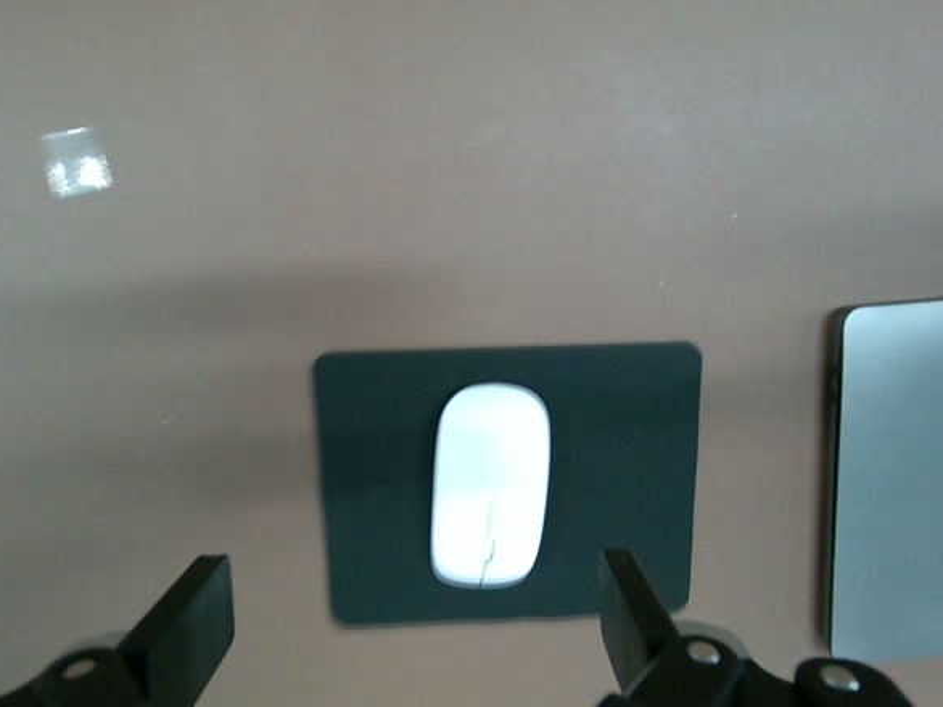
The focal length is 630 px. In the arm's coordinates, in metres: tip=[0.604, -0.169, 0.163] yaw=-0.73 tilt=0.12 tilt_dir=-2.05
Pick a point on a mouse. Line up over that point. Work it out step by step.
Mouse: pixel (491, 472)
Going straight down, the gripper lands at: (429, 381)
Offset right in the image ≈ 0.031 m
Offset up in the image ≈ -0.045 m
Image right, in the arm's axes = (cos(yaw), sin(yaw)) = (cos(-0.73), sin(-0.73)) = (0.745, -0.667)
Image up, in the arm's axes = (-sin(yaw), cos(yaw)) = (0.667, 0.745)
Move = offset right × image right + offset up × image up = 0.031 × (0.745, -0.667) + (-0.045) × (0.667, 0.745) = (-0.007, -0.054) m
Target = tip + move = (0.604, -0.169) + (-0.007, -0.054) = (0.597, -0.223) m
Length of the move = √((-0.007)² + (-0.054)²) = 0.054 m
Lined up already (within 0.02 m)? 0.054 ≥ 0.02, so no
